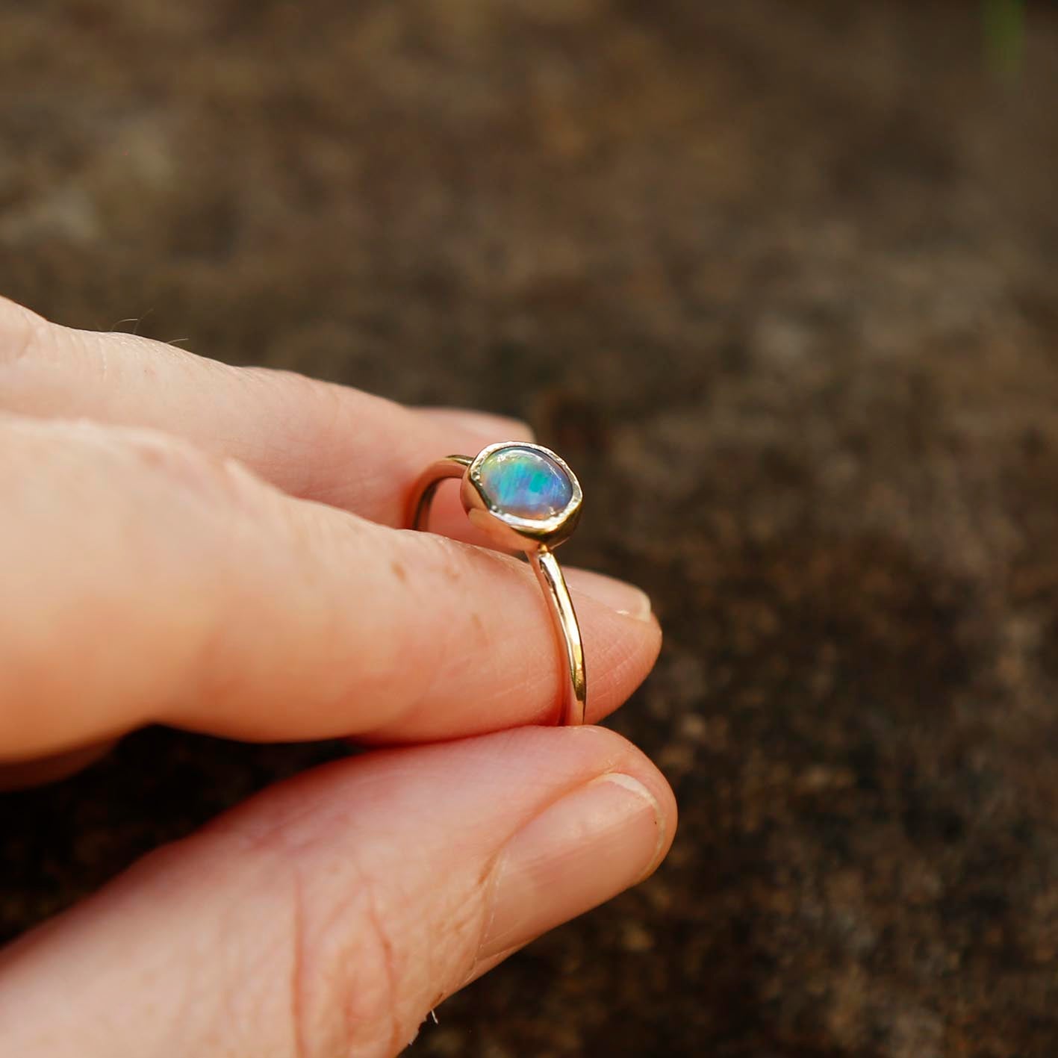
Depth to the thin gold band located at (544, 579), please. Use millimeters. About 113 millimeters.
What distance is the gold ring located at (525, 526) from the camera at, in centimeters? It's roughly 11.3 centimeters from the lens.
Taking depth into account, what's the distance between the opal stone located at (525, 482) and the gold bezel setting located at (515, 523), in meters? About 0.004 meters, straight-line.
